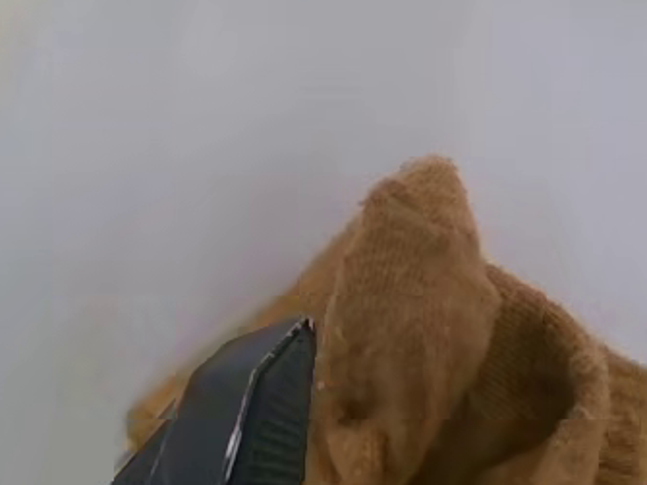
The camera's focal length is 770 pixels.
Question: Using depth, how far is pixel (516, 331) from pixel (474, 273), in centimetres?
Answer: Best guess: 1.2 cm.

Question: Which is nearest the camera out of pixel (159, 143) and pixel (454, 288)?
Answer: Pixel (454, 288) sits closer.

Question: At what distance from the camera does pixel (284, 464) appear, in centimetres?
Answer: Maybe 8.2 cm.

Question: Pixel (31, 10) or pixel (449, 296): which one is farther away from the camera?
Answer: It's pixel (31, 10).

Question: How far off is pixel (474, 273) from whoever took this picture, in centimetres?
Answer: About 12.1 cm from the camera.

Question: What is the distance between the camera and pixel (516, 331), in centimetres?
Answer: 12.1 cm, roughly.

